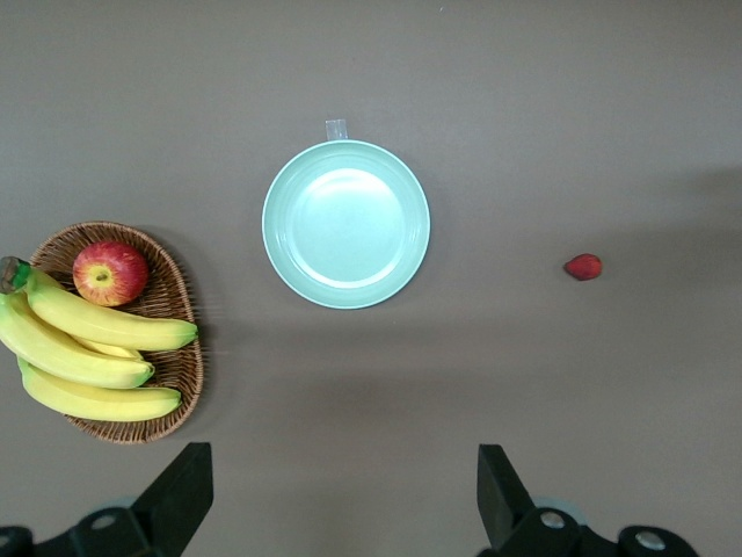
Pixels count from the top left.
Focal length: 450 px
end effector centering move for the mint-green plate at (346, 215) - left 2.5 centimeters; up 11.1 centimeters
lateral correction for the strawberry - right
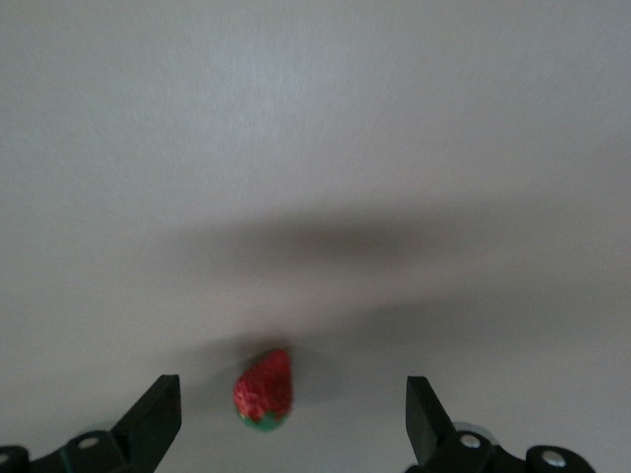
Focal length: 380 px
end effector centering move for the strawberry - left 1.6 centimeters; down 1.1 centimeters
